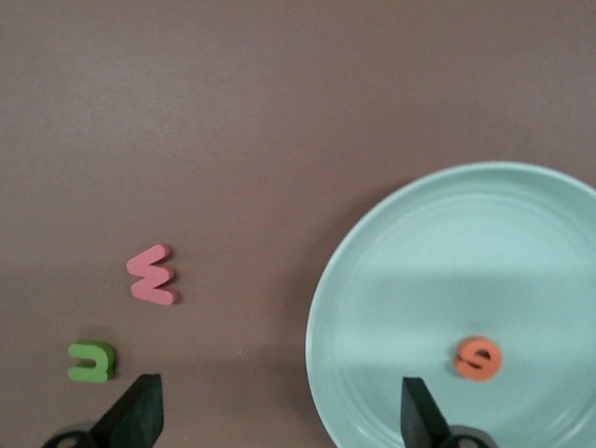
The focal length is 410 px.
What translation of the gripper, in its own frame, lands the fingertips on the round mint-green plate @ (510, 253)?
right by 12.7 cm / up by 4.3 cm / forward by 7.6 cm
